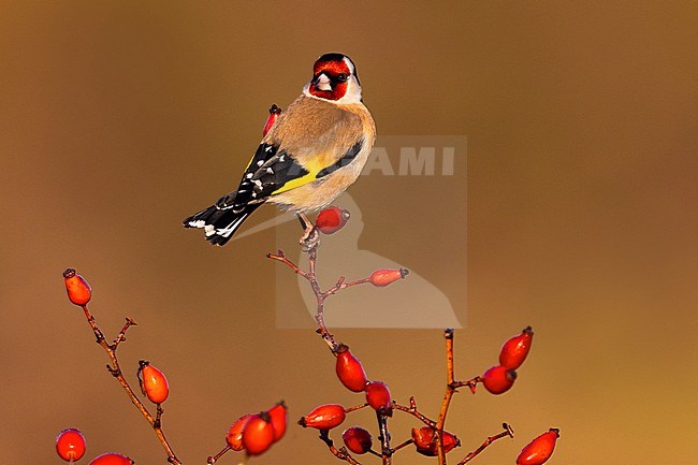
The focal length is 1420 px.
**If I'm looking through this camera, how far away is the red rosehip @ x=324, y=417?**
678 mm

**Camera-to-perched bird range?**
779 mm

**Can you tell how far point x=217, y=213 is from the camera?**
756 mm

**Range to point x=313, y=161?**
788 mm

